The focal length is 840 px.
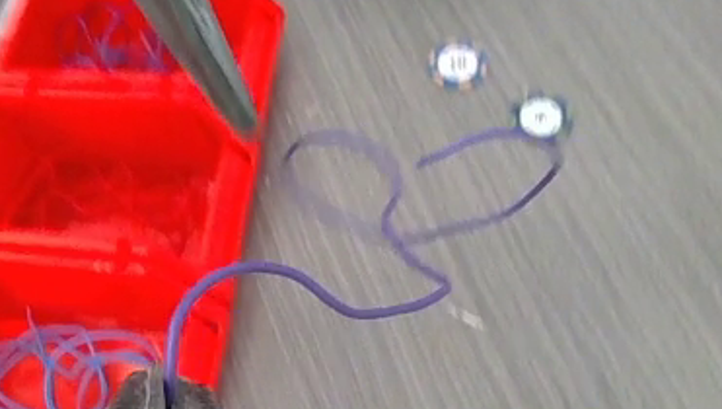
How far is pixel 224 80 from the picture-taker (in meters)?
0.209

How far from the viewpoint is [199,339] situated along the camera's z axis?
0.473m

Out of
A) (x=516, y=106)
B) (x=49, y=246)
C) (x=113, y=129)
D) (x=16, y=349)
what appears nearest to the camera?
(x=49, y=246)

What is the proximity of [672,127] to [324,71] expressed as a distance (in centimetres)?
23.4

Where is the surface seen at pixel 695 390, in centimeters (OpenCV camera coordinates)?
(18.4, 10.6, 50.9)

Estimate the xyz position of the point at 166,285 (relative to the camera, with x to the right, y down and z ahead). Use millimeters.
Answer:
(-109, 45, 464)

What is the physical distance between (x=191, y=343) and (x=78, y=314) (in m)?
0.088

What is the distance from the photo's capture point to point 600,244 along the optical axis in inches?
22.10

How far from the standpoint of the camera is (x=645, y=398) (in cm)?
50.5

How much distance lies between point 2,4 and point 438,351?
457mm

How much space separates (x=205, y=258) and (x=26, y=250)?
0.344ft

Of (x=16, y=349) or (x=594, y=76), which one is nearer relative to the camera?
(x=16, y=349)

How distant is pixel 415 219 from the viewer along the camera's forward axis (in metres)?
0.568

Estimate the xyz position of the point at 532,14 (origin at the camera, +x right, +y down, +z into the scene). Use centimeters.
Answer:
(11.9, -13.5, 66.8)

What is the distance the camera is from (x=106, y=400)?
0.482 m

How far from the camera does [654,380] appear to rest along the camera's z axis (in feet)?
1.679

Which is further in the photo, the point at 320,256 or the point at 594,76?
the point at 594,76

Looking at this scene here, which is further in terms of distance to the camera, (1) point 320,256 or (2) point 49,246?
(1) point 320,256

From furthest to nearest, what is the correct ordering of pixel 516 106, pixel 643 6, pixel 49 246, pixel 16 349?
pixel 643 6 → pixel 516 106 → pixel 16 349 → pixel 49 246

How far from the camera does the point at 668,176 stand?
590 mm

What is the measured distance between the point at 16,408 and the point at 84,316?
0.071 metres

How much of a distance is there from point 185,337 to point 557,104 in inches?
12.19

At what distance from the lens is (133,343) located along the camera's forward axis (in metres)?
0.505
